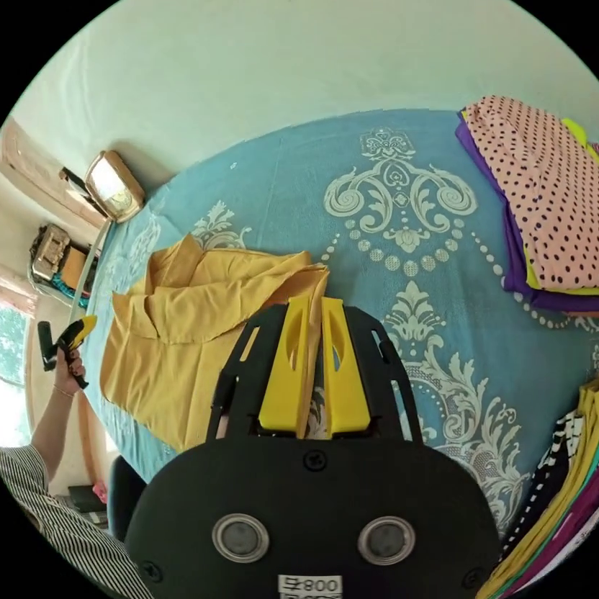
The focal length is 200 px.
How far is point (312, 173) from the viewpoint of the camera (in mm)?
346

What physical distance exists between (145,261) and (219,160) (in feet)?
1.257

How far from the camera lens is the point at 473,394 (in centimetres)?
15.2

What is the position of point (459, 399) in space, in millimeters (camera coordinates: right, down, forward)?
(170, 107, 157)

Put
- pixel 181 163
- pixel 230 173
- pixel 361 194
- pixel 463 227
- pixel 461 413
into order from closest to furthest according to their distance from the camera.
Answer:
pixel 461 413, pixel 463 227, pixel 361 194, pixel 230 173, pixel 181 163

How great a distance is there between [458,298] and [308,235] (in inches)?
8.98

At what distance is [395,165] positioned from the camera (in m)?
0.284

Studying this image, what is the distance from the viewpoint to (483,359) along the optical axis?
159 mm

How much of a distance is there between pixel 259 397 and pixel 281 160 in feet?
1.577

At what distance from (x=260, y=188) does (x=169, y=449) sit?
55.2 centimetres

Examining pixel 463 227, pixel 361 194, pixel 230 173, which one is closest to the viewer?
pixel 463 227

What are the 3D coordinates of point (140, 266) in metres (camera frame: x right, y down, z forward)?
(-0.512, -0.109, 0.535)

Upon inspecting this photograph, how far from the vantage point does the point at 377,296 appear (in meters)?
0.232

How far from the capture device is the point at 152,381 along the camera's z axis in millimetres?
336

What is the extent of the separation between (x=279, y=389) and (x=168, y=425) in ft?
1.180

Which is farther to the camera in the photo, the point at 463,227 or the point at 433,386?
the point at 463,227

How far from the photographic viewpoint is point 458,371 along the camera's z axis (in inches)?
6.59

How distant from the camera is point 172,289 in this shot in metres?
0.334

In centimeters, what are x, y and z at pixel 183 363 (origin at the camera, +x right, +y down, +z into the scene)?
(-20.4, 10.8, 31.2)

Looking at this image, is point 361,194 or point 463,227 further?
point 361,194

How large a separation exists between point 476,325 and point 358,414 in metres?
0.215

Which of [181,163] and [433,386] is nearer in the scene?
[433,386]

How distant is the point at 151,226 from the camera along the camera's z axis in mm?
590
